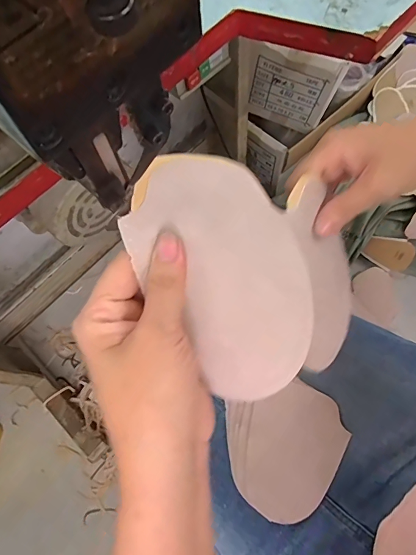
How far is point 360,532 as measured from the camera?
369 millimetres

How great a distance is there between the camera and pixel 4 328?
91.7 centimetres

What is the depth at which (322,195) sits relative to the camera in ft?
0.927

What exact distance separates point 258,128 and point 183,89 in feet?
1.685

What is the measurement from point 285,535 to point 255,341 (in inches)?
11.06

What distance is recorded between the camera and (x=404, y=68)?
3.405 ft

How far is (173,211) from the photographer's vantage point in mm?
203

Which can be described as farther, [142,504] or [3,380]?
[3,380]

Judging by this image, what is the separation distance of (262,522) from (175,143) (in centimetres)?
102.2

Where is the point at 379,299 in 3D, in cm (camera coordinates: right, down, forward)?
(46.5, 5.9, 104.5)

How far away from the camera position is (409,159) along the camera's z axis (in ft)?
0.825

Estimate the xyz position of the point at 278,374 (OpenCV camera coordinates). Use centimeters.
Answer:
(3.9, 5.4, 21.7)

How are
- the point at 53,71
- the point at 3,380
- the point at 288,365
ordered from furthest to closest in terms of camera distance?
the point at 3,380, the point at 288,365, the point at 53,71

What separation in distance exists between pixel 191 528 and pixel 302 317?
0.119m

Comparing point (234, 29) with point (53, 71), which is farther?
point (234, 29)

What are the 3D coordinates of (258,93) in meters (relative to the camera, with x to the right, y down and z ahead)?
(0.118, -0.431, 0.903)

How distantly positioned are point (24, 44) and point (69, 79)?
0.017 meters

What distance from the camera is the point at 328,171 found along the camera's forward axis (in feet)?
0.894

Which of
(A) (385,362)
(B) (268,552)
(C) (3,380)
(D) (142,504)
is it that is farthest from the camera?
(C) (3,380)

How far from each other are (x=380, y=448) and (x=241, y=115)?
0.696m

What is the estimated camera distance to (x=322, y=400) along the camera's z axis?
0.436 meters

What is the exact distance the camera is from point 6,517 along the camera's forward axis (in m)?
1.020

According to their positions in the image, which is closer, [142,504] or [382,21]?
[142,504]
